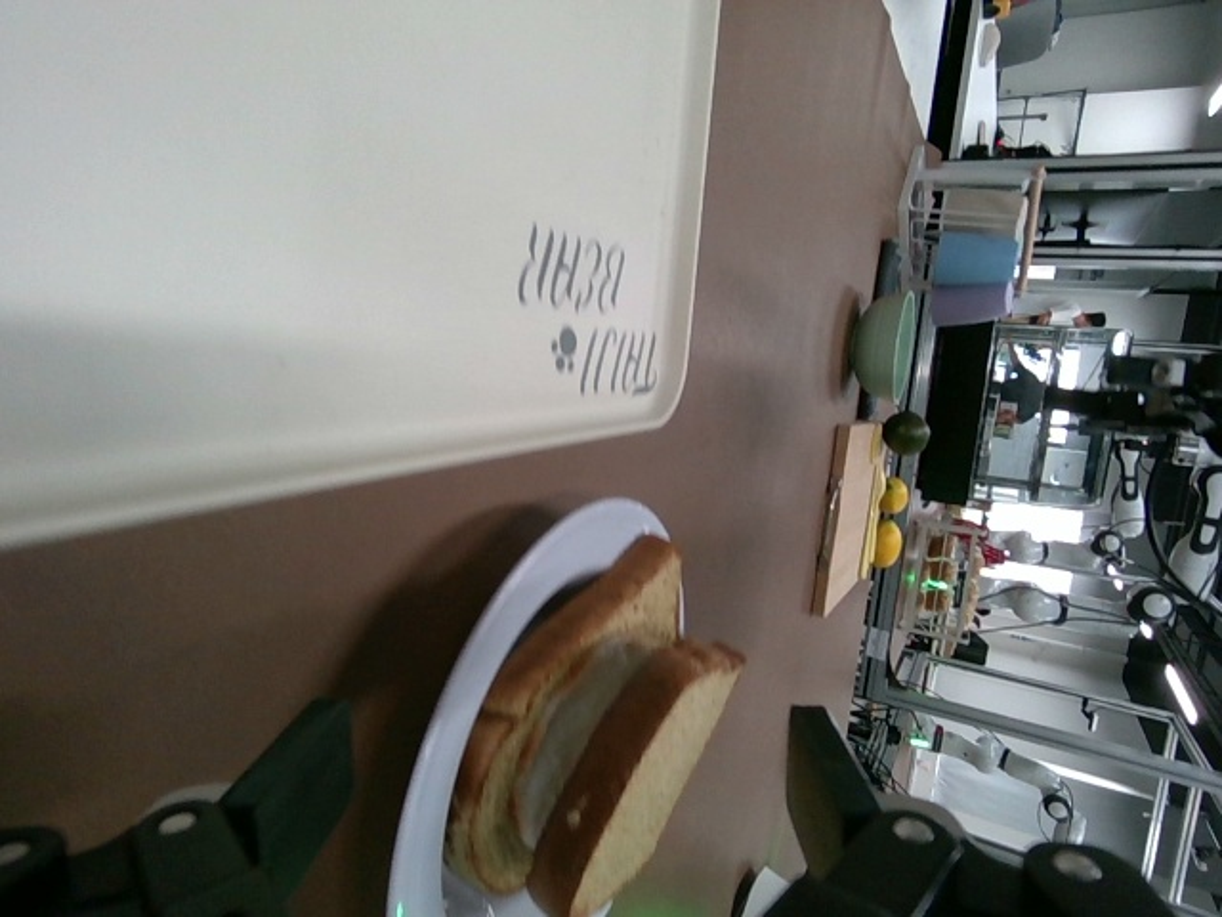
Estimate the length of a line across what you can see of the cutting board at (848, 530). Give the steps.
Physical size ~ 24.1 cm
Opposite edges: (839, 603), (863, 423)
Apparent size = sqrt((863 - 839)**2 + (603 - 423)**2) = 182 px
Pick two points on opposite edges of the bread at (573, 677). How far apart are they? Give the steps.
Physical size ~ 15.0 cm
Opposite edges: (455, 869), (659, 539)
Apparent size = sqrt((659 - 455)**2 + (869 - 539)**2) = 388 px
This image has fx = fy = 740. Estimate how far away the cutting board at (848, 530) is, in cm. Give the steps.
Depth = focal length * physical size / apparent size = 740 * 24.1 / 182 = 98.0 cm
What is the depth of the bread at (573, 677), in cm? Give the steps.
Depth = focal length * physical size / apparent size = 740 * 15.0 / 388 = 28.6 cm
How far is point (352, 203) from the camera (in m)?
0.204
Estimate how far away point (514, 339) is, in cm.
27.9
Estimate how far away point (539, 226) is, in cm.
28.2
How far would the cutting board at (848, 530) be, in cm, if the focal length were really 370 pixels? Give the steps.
Depth = focal length * physical size / apparent size = 370 * 24.1 / 182 = 49.0 cm
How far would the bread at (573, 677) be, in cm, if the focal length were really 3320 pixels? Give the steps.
Depth = focal length * physical size / apparent size = 3320 * 15.0 / 388 = 128.4 cm
